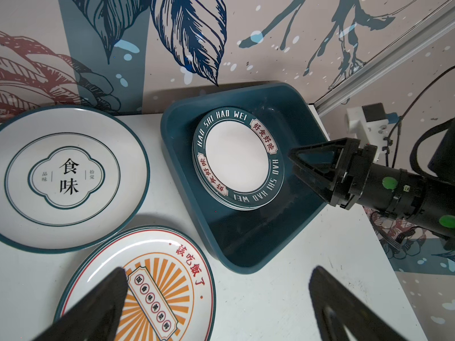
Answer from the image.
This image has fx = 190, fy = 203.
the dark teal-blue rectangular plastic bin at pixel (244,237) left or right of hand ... right
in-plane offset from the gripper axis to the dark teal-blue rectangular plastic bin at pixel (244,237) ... right: 1.9 inches; down: 6.4 inches
